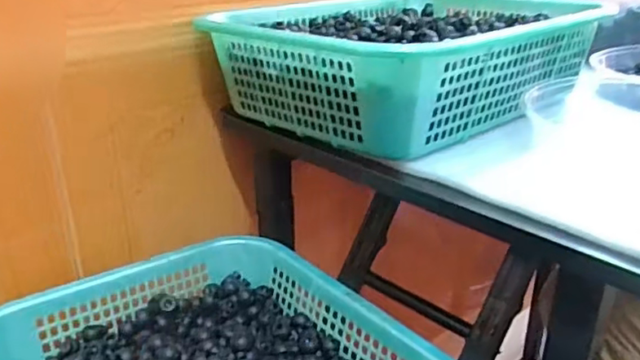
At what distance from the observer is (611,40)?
777mm

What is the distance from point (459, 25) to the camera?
0.565 metres

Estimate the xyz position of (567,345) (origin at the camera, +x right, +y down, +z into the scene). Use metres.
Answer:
(0.176, 0.117, 0.412)

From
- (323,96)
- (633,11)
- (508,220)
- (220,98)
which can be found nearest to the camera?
(508,220)

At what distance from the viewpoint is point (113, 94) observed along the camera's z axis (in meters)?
0.574

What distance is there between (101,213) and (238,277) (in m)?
0.151

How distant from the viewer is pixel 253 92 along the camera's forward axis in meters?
0.569

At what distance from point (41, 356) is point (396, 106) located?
14.60 inches

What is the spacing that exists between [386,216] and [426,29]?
0.654 ft

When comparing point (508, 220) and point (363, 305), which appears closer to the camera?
point (508, 220)

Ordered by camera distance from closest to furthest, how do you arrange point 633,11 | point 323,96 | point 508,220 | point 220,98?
point 508,220 < point 323,96 < point 220,98 < point 633,11

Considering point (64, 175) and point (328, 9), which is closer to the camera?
point (64, 175)

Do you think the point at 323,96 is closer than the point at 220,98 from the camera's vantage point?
Yes

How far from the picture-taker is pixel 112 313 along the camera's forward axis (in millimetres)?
550

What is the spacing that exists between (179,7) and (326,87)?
197mm

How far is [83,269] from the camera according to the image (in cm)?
59.7

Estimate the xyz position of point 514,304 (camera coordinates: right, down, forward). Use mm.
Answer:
(173, 111, 520)

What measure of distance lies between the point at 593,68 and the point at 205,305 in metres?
0.507

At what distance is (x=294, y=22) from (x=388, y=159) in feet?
0.801

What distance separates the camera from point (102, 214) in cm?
59.9

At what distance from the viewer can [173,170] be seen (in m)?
0.639

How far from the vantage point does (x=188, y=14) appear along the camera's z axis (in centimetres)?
59.7

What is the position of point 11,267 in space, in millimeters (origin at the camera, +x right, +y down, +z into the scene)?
(-286, 82, 553)
